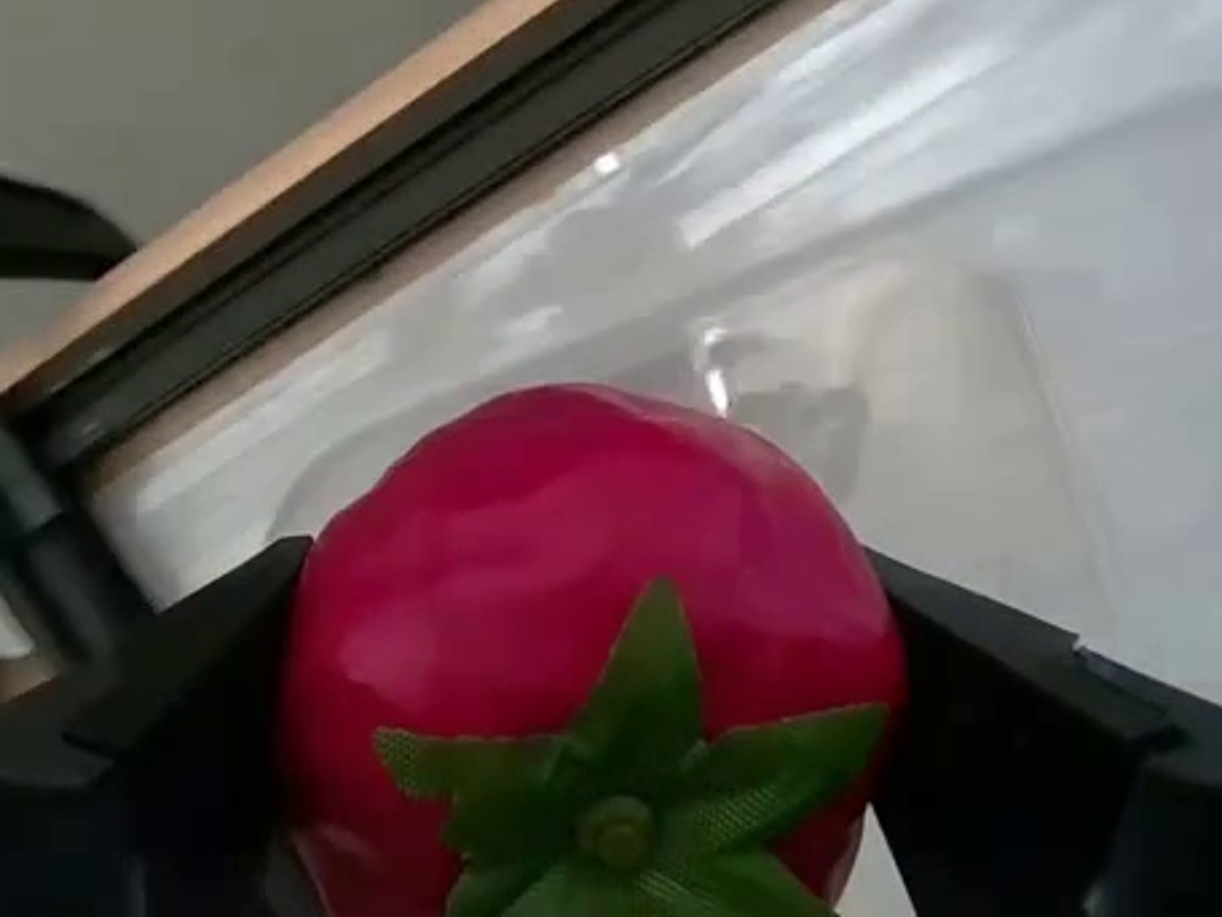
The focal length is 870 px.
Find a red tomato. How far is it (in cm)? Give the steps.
Location: (582, 492)
Edge pixels: (282, 739), (822, 496)
Size in pixels = sqrt((822 - 282)**2 + (739 - 496)**2) = 592 px
Real size ~ 5.5 cm
Depth = focal length * real size / size in pixels = 870 * 5.5 / 592 = 8.1 cm
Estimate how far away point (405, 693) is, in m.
0.071
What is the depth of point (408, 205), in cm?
16.7
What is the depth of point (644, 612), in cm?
6.9
